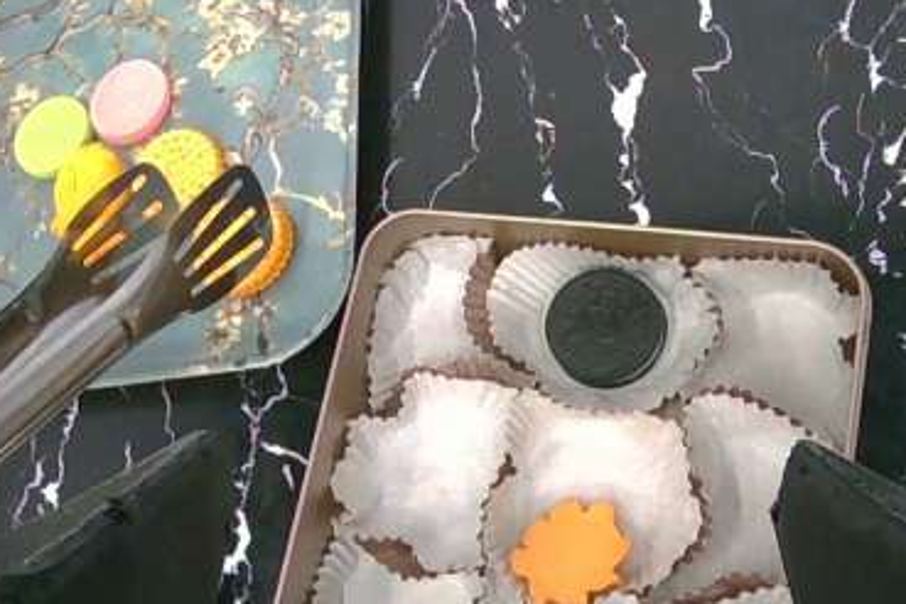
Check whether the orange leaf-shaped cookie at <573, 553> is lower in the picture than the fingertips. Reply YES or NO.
YES.
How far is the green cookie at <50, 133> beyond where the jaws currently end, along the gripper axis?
About 31.1 cm.
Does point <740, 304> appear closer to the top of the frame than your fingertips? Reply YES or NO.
YES.
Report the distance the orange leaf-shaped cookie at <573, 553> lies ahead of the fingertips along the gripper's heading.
About 8.2 cm.
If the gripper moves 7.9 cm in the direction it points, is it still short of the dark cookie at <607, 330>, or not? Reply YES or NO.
YES.
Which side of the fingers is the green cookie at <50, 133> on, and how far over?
Left: 22.7 cm.
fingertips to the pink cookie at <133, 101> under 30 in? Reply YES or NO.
YES.
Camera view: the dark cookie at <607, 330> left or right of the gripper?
Right.
